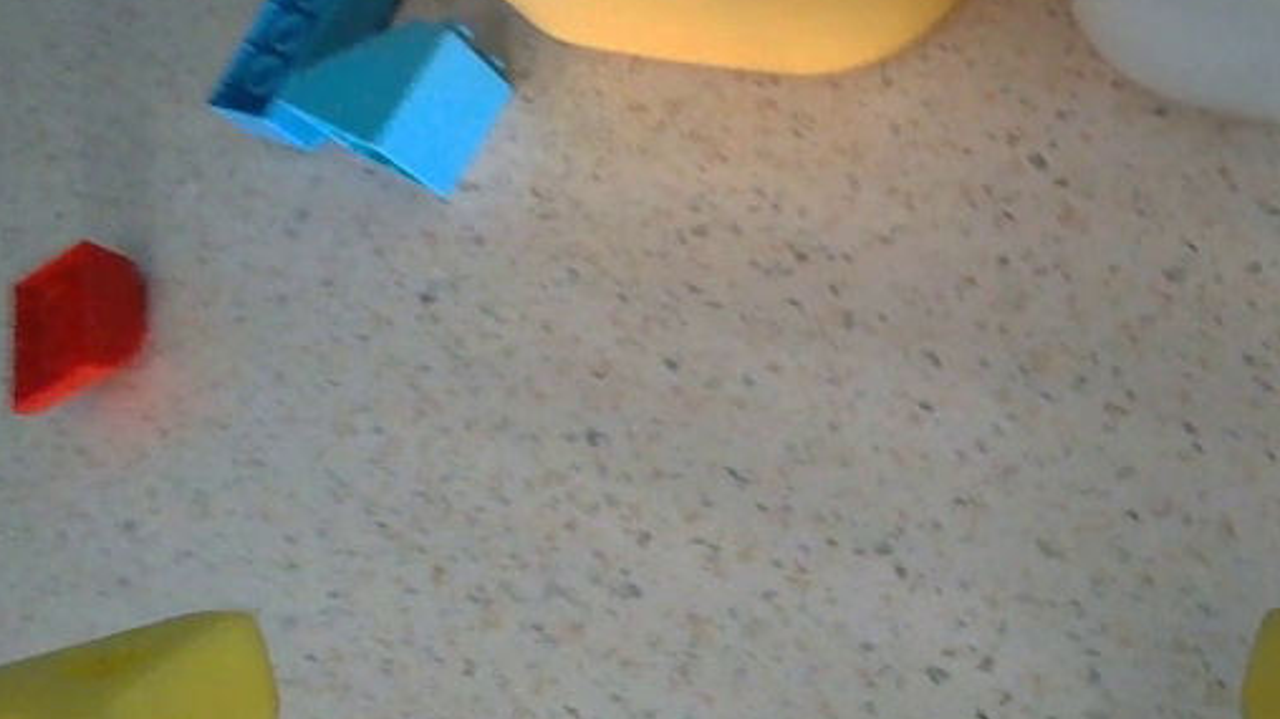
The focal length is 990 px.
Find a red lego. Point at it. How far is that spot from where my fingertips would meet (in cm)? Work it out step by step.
Where the fingertips would meet: pixel (755, 661), depth ≈ 9.3 cm
Red lego: pixel (84, 303), depth ≈ 29.9 cm
Forward = object depth - fingertip depth = 29.9 - 9.3 = 20.6 cm
Right of the fingertips ≈ -20.2 cm
Down from the fingertips ≈ -3.2 cm
Total distance = √(forward² + right² + down²) = √(20.6² + (-20.2)² + (-3.2)²) = 29.0 cm
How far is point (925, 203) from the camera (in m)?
0.23
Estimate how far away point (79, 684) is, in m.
0.07
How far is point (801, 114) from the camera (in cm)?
25.4
